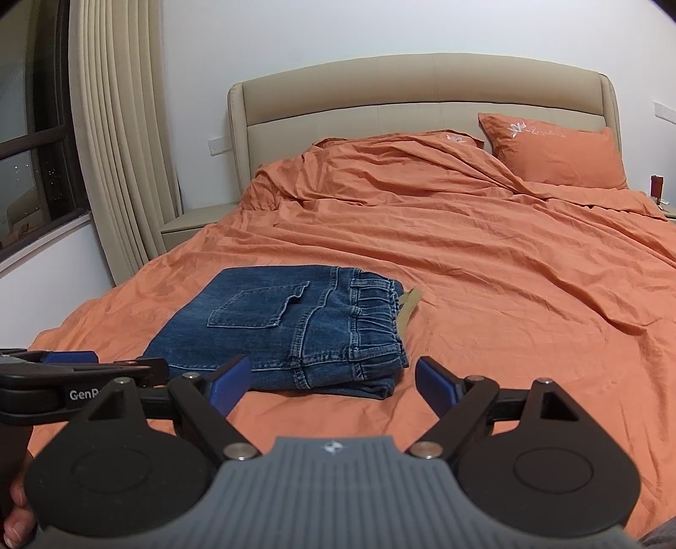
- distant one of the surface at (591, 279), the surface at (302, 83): surface at (302, 83)
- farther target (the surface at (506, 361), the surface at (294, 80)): surface at (294, 80)
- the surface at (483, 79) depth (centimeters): 103.3
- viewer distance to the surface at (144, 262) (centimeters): 129.4
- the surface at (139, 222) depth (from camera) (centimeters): 125.5
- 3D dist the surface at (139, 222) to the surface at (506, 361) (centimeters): 150.0
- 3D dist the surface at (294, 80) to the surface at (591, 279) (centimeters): 134.8
